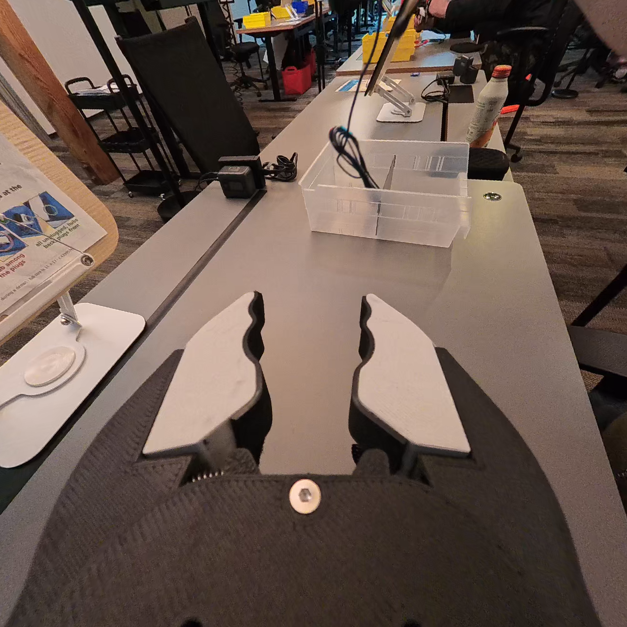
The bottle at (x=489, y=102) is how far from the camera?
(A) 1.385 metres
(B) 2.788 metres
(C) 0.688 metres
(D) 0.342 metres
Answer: C
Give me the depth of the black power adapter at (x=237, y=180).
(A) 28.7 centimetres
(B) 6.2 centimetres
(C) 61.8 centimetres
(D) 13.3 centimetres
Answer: C
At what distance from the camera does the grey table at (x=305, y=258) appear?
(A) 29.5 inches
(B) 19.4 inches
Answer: B
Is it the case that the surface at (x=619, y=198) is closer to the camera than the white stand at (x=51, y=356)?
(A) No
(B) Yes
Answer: A
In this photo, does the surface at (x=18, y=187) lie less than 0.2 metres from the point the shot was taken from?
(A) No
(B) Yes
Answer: A
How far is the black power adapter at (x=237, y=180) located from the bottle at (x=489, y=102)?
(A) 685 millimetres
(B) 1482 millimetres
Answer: A
